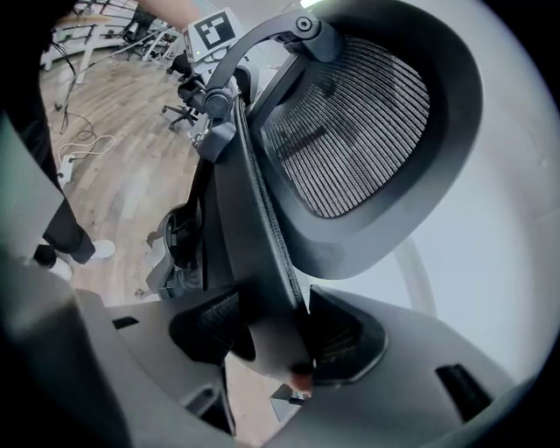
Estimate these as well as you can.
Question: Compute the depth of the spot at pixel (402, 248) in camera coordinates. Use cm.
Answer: 95.1 centimeters

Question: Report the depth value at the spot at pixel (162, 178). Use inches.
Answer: 37.5 inches

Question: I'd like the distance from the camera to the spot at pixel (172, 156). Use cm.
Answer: 112.5 centimeters

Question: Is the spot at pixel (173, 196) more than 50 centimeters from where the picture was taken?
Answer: Yes

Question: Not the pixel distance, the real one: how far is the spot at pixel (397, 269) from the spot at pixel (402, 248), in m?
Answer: 0.197 meters

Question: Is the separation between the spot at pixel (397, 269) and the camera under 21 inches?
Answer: No

